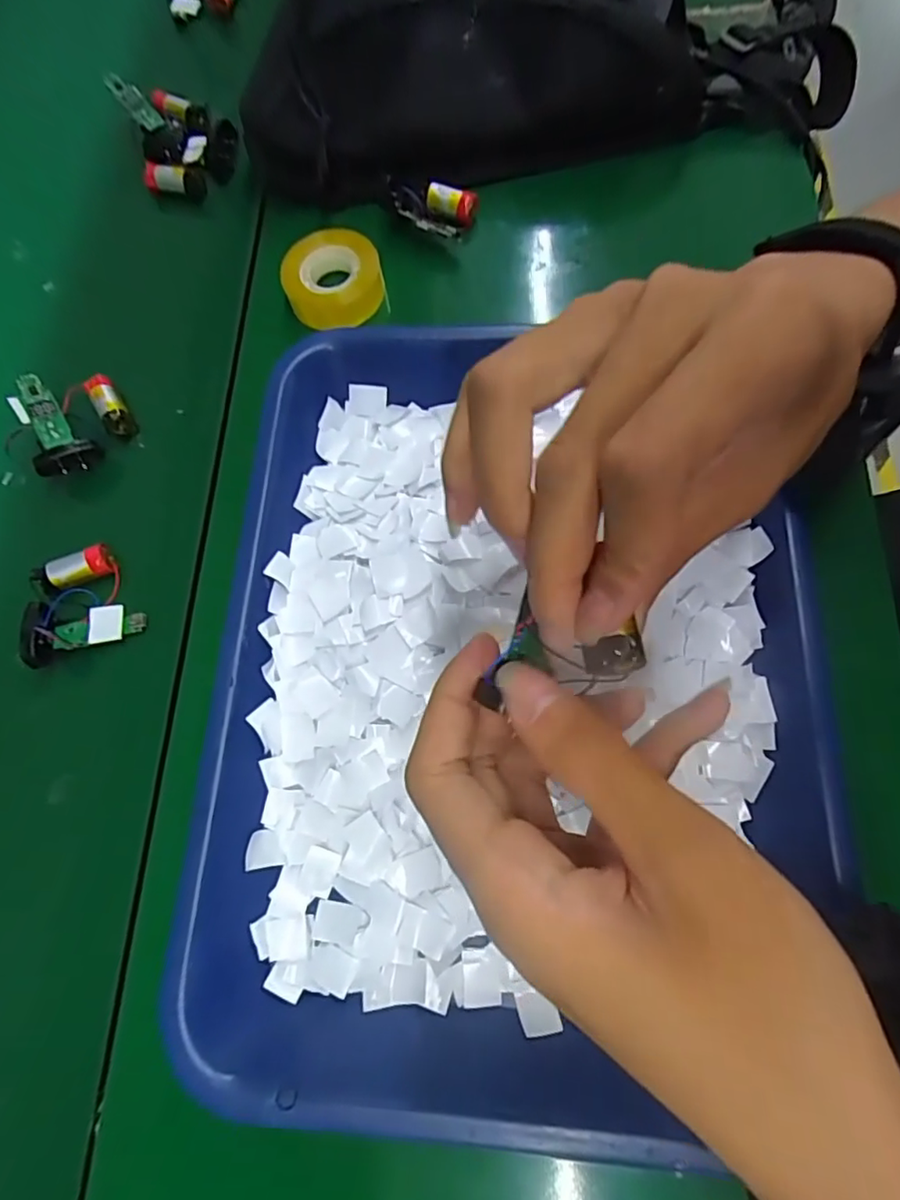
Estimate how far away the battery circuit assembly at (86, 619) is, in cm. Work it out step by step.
Edge pixels: (21, 660), (146, 614)
True size ~ 6.7 cm
Apparent size = sqrt((146 - 21)**2 + (660 - 614)**2) = 133 px
Focal length ~ 560 px
Depth = focal length * true size / apparent size = 560 * 6.7 / 133 = 28.2 cm
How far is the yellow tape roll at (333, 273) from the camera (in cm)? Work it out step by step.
Edge pixels: (280, 279), (384, 279)
True size ~ 6.2 cm
Apparent size = 384 - 280 = 104 px
Depth = focal length * true size / apparent size = 560 * 6.2 / 104 = 33.4 cm
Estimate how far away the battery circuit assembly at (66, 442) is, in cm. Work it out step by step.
Edge pixels: (18, 420), (135, 420)
True size ~ 6.5 cm
Apparent size = 135 - 18 = 117 px
Depth = focal length * true size / apparent size = 560 * 6.5 / 117 = 31.1 cm
